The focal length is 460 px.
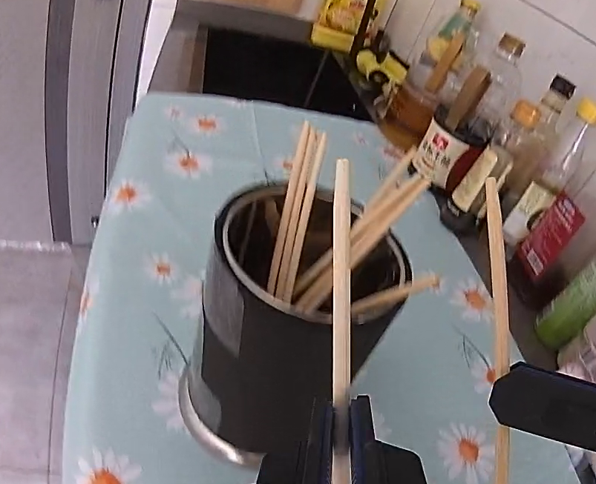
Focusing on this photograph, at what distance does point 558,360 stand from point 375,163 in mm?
378

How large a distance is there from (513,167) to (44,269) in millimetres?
1468

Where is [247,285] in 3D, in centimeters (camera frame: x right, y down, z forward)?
(-2.3, 1.9, 20.4)

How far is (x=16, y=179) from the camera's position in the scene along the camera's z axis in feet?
4.14

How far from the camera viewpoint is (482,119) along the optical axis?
1.934 feet

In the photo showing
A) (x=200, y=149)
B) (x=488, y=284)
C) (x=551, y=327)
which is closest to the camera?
(x=551, y=327)

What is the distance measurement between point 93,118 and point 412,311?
3.631ft

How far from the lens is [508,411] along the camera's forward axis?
12.8 centimetres

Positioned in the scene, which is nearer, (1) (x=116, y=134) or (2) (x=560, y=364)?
(2) (x=560, y=364)

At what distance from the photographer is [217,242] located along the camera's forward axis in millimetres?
221

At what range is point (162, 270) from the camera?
40.8cm

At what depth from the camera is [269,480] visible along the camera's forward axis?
8.4 cm

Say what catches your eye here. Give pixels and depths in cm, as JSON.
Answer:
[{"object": "light blue daisy tablecloth", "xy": [135, 394], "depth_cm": 31.3}, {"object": "black holder cup", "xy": [298, 350], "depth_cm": 21.3}]

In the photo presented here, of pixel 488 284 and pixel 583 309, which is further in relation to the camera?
pixel 488 284

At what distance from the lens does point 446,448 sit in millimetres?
343

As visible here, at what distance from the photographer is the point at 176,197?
489 mm

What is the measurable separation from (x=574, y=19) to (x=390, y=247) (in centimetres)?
54.4

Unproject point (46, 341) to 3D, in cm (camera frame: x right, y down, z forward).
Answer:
(-78.6, 28.0, 124.4)
